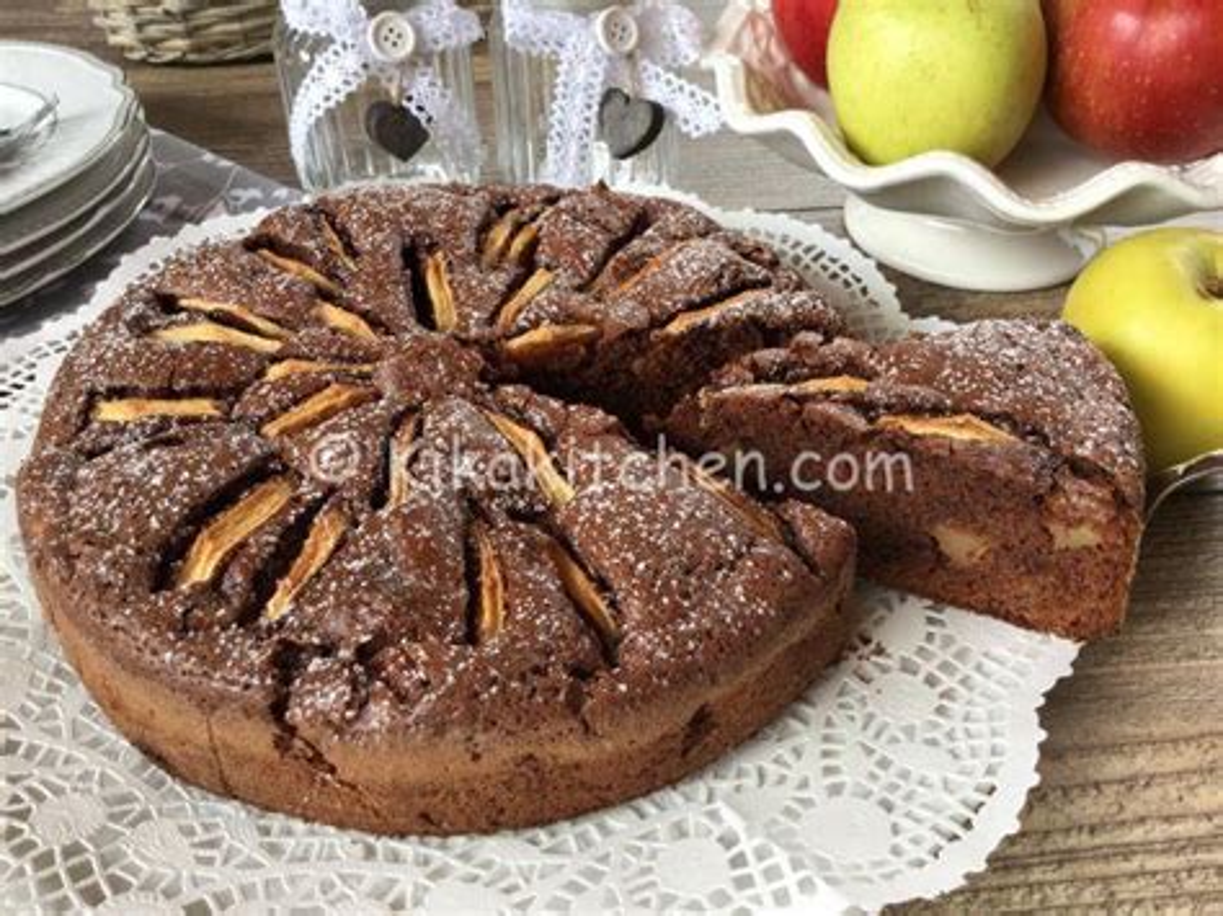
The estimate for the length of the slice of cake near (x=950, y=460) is 138mm.
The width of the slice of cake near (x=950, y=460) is 82mm.
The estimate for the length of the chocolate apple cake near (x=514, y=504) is 314mm.
